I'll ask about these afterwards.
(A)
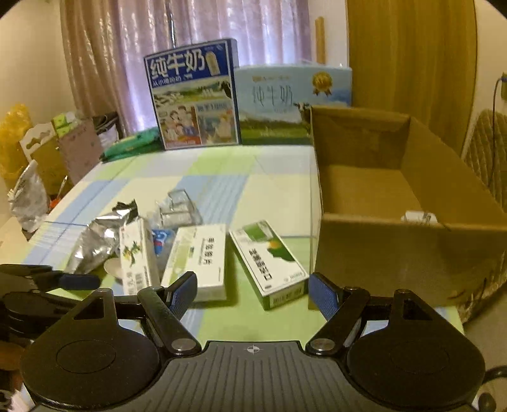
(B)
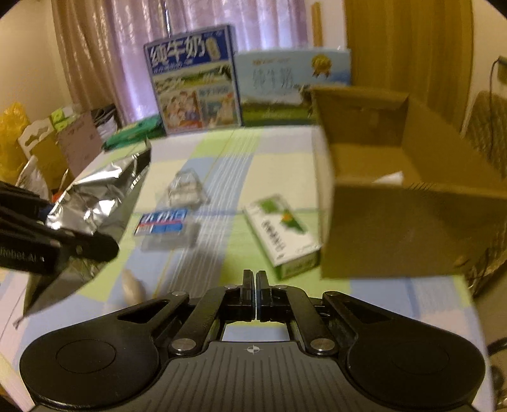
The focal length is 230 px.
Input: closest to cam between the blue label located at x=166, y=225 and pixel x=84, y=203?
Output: Pixel x=84, y=203.
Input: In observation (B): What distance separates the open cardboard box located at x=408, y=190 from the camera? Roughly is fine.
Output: About 15 cm.
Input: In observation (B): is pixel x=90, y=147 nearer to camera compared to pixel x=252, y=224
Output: No.
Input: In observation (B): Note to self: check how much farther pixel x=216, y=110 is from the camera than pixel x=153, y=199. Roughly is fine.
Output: About 15 cm.
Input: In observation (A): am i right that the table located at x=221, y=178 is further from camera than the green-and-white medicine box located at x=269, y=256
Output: Yes.
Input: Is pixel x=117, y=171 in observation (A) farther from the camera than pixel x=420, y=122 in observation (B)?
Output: Yes.
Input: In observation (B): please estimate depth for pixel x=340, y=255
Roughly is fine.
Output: About 22 cm.
